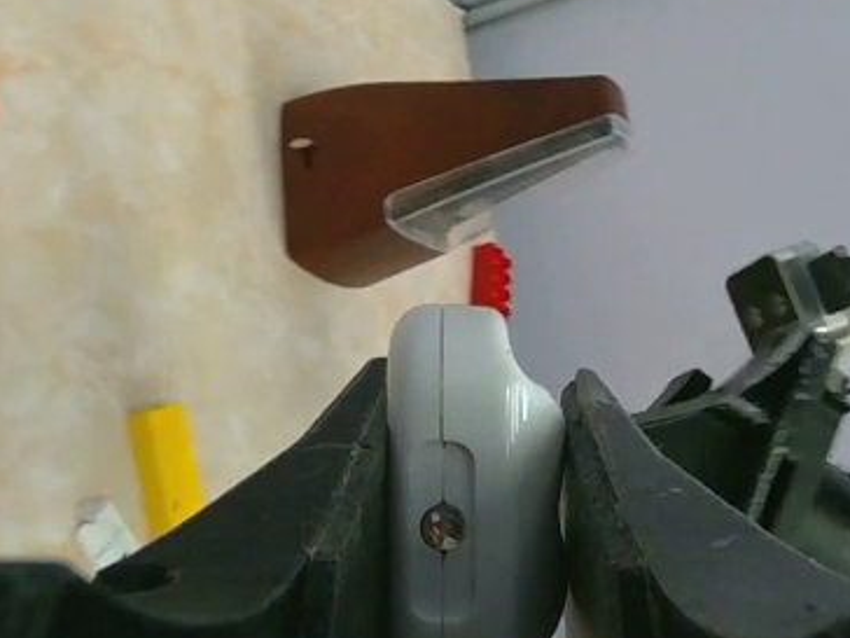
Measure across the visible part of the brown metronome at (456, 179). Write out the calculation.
Actual size ≈ 10.0 cm
Edges: (452, 82), (459, 243)
Size in pixels = √((459 - 452)² + (243 - 82)²) = 161 px
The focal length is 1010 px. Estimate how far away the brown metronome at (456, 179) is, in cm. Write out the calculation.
Depth = focal length × actual size / size in pixels = 1010 × 10.0 / 161 = 62.7 cm
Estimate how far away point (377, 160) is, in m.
0.581
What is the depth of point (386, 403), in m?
0.124
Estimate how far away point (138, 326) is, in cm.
46.5
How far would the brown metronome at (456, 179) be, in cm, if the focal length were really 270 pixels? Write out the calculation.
Depth = focal length × actual size / size in pixels = 270 × 10.0 / 161 = 16.8 cm
